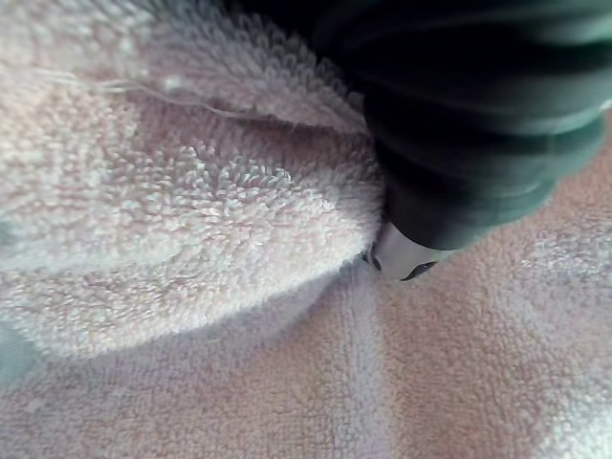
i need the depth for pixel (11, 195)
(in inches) The camera is 2.7 inches from pixel (11, 195).
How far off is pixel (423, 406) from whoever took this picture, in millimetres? The camera is 87 millimetres from pixel (423, 406).
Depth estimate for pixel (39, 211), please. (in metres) 0.073 metres from the camera.
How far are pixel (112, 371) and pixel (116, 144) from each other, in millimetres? approx 65 millimetres
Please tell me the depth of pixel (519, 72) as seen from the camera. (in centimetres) Close to 4.6 centimetres.
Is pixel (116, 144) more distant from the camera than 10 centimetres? No.
